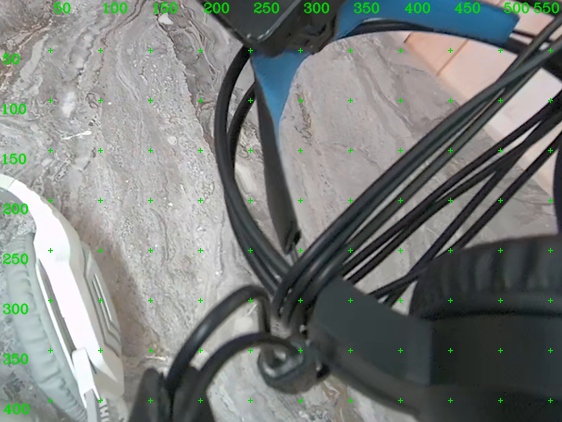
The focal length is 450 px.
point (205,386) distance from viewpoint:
0.090 metres
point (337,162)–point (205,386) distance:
0.437 metres
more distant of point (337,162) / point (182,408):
Point (337,162)
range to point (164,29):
0.519 metres
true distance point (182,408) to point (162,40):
0.498 metres
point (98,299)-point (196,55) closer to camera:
Point (98,299)
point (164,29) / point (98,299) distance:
0.355 metres
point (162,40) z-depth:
0.510 metres
